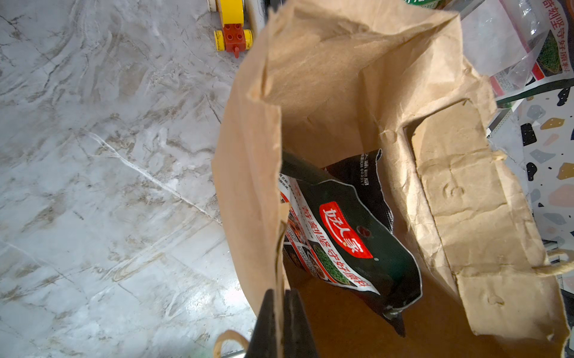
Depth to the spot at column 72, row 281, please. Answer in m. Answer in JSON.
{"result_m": 0.285}

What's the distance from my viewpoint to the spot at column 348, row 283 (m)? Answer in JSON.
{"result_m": 0.170}

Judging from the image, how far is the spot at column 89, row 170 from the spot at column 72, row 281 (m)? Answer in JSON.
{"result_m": 0.150}

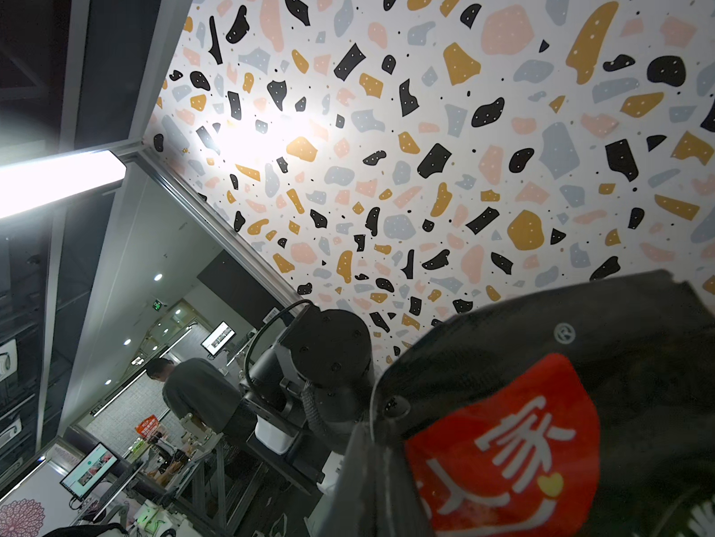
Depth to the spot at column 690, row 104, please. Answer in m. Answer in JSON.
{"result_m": 0.336}

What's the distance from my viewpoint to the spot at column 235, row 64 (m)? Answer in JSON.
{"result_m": 0.538}

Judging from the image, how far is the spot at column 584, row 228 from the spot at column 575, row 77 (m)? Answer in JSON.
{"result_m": 0.202}

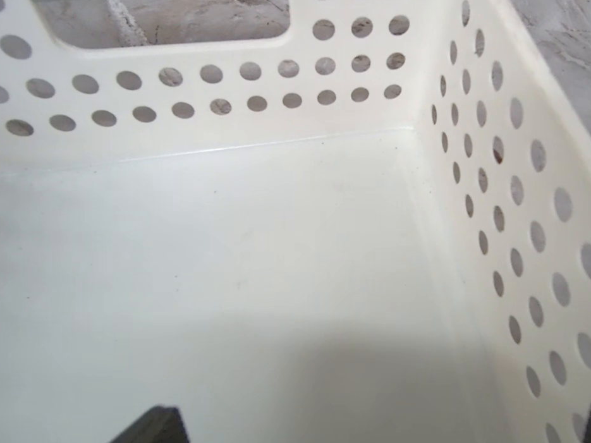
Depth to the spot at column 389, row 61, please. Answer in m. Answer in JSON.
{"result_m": 0.172}

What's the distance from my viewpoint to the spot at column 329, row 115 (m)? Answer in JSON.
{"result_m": 0.192}

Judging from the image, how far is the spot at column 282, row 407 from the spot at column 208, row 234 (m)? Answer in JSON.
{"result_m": 0.069}

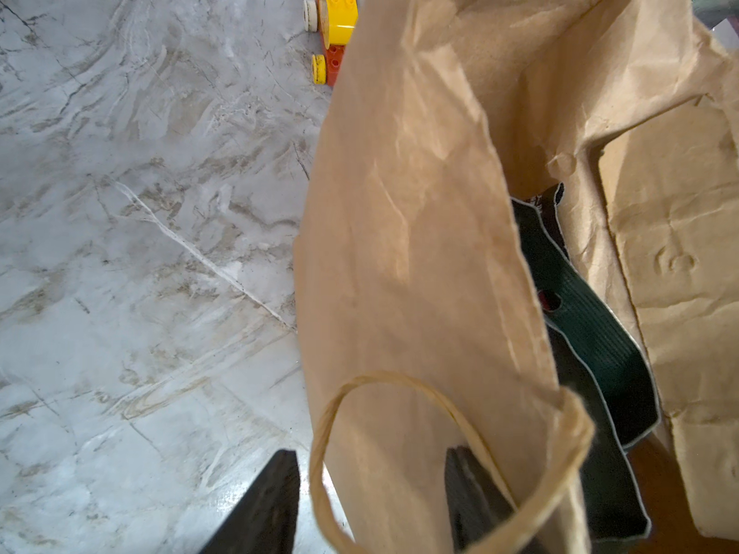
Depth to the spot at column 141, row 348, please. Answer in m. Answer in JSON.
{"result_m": 0.291}

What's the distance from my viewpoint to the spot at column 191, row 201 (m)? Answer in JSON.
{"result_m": 0.321}

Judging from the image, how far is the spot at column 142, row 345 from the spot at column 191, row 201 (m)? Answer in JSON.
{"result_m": 0.139}

